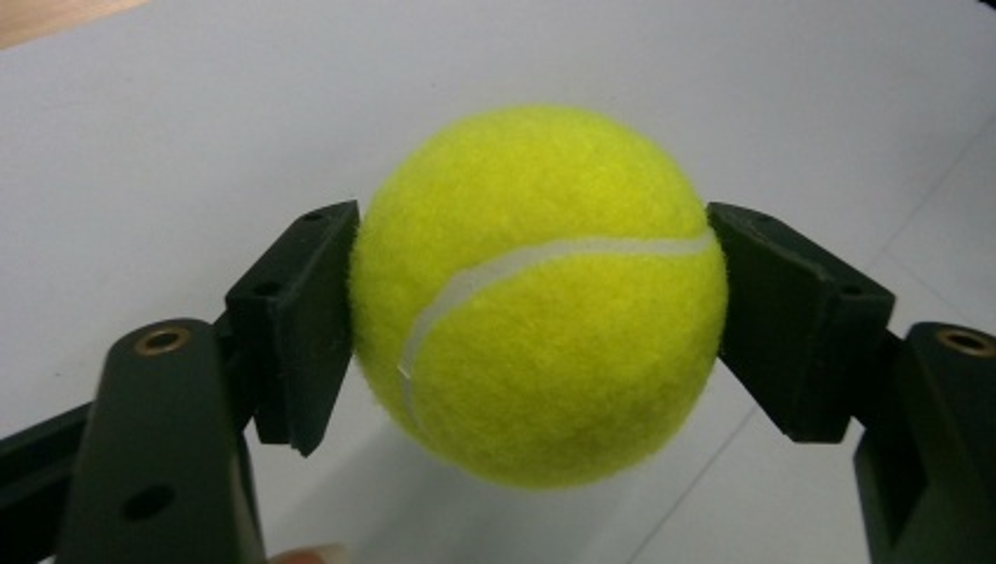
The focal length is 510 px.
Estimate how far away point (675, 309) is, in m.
0.082
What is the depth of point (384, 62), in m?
0.232
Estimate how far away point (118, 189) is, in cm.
18.5
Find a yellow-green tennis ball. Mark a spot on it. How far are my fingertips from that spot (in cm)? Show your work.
Where the fingertips would meet: at (520, 259), depth ≈ 10.8 cm
Yellow-green tennis ball: at (536, 285), depth ≈ 7.7 cm
Forward = object depth − fingertip depth = 7.7 − 10.8 = -3.1 cm
Right of the fingertips ≈ 0.1 cm
Down from the fingertips ≈ 0.5 cm
Total distance = √(forward² + right² + down²) = √((-3.1)² + 0.1² + 0.5²) = 3.1 cm
